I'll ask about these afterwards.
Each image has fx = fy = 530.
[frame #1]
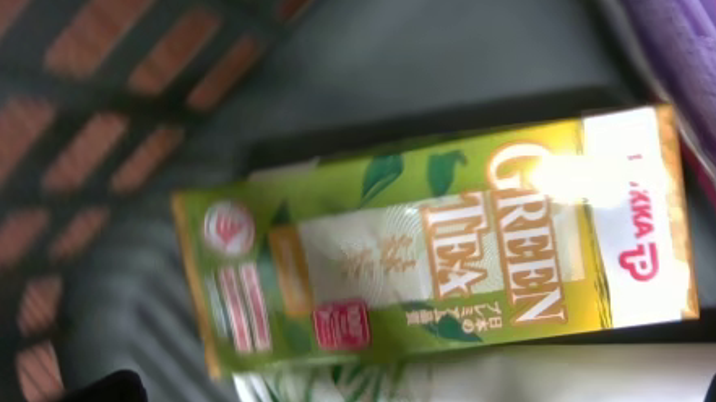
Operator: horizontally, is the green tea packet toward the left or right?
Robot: right
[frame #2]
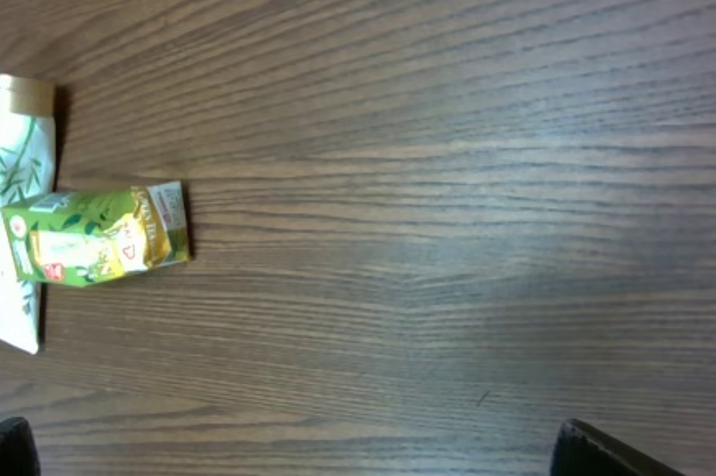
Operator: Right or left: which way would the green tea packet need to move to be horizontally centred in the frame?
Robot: right
